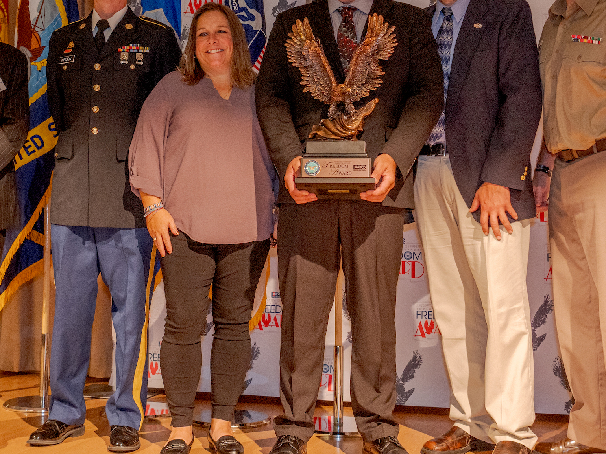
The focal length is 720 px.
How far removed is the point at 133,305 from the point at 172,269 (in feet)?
1.19

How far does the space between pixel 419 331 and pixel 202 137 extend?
1.66m

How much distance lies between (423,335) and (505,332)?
1037 millimetres

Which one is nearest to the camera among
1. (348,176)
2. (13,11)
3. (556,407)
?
(348,176)

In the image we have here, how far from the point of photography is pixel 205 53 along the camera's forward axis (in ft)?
9.07

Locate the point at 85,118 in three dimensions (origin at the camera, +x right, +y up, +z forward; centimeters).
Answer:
(-92, 46, 298)

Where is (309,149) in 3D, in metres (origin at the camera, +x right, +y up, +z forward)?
(0.02, 0.27, 2.46)

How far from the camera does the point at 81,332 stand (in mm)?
3019

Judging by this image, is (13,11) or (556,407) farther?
(13,11)

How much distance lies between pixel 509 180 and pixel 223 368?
4.24ft

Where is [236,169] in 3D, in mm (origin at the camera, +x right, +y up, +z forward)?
(-256, 223, 2758)

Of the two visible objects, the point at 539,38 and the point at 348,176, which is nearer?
the point at 348,176

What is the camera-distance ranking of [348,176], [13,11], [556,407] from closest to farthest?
[348,176], [556,407], [13,11]

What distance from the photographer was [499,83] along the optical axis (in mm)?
2755

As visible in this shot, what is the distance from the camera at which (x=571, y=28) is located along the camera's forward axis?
277cm

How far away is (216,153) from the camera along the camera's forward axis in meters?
2.74

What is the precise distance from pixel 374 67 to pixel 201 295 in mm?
1073

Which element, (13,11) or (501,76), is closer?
(501,76)

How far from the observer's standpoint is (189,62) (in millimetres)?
2768

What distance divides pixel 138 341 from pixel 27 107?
115 centimetres

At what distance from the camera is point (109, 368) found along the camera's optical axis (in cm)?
444

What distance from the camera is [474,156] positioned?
8.97 ft

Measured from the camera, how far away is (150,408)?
11.7 ft
